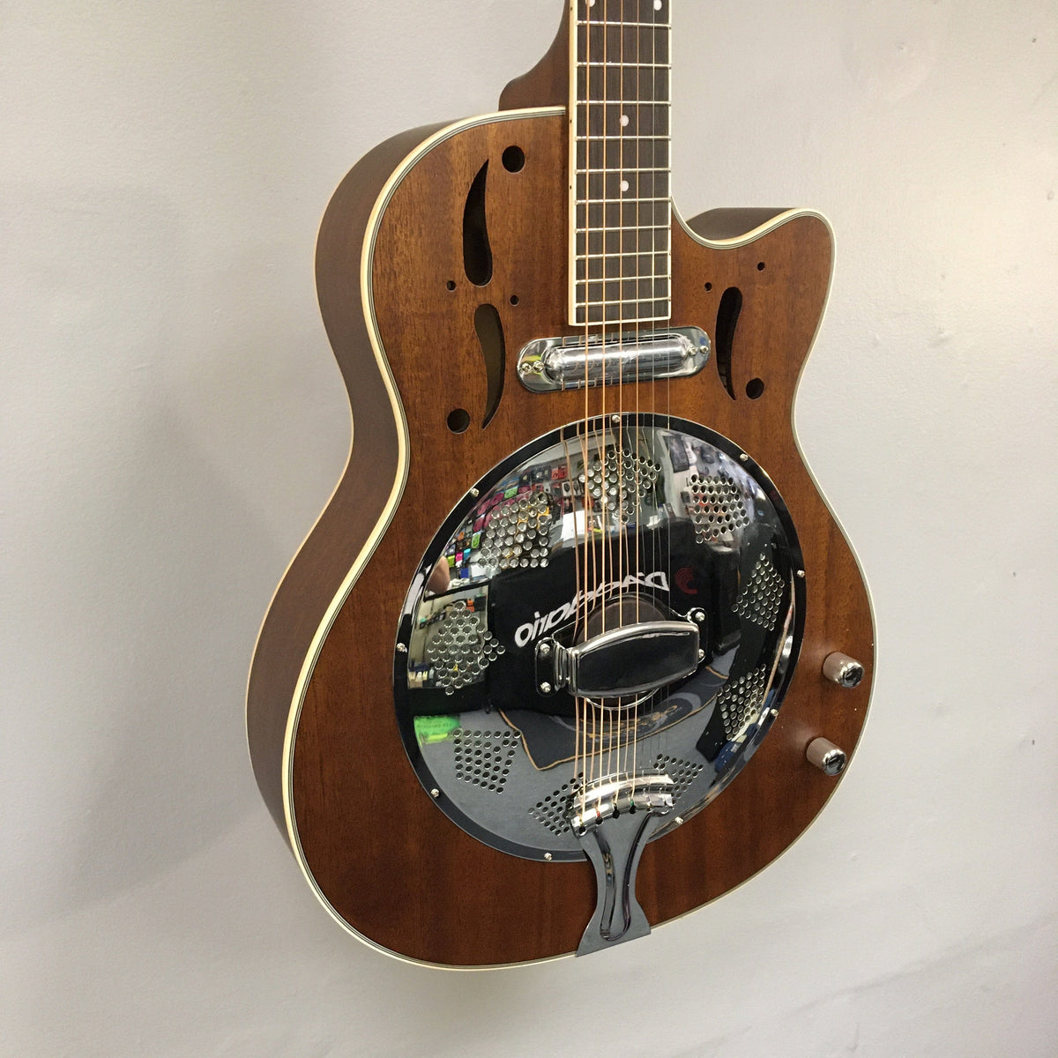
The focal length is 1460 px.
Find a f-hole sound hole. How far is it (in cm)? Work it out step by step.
Pixel: (477, 233)
Endpoints: (477, 286), (478, 169)
Apparent span = sqrt((478 - 477)^2 + (286 - 169)^2) = 117 px
Physical span ≈ 6.5 cm
Depth = focal length * physical span / apparent span = 1460 * 6.5 / 117 = 81.1 cm
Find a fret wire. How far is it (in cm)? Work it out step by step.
Pixel: (623, 102)
Endpoints: (577, 102), (671, 104)
Apparent span = sqrt((671 - 577)^2 + (104 - 102)^2) = 94 px
Physical span ≈ 5.3 cm
Depth = focal length * physical span / apparent span = 1460 * 5.3 / 94 = 82.3 cm
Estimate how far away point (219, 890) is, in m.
1.014
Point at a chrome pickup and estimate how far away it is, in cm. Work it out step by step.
Pixel: (613, 359)
Endpoints: (517, 367), (708, 348)
Apparent span = sqrt((708 - 517)^2 + (367 - 348)^2) = 192 px
Physical span ≈ 11.0 cm
Depth = focal length * physical span / apparent span = 1460 * 11.0 / 192 = 83.6 cm
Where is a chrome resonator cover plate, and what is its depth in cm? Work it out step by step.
Pixel: (540, 592)
Endpoints: (435, 798), (749, 458)
Apparent span = sqrt((749 - 435)^2 + (798 - 458)^2) = 463 px
Physical span ≈ 27.3 cm
Depth = focal length * physical span / apparent span = 1460 * 27.3 / 463 = 86.1 cm
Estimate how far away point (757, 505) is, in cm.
91.0
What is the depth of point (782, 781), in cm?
96.4
